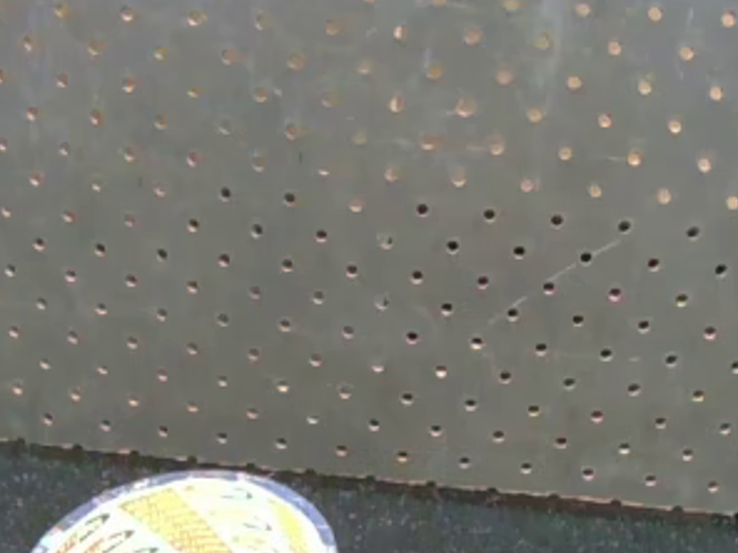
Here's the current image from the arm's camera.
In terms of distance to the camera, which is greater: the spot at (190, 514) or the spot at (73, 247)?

the spot at (73, 247)

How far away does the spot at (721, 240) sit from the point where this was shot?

30.4 centimetres

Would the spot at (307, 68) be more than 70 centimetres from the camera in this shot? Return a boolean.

false

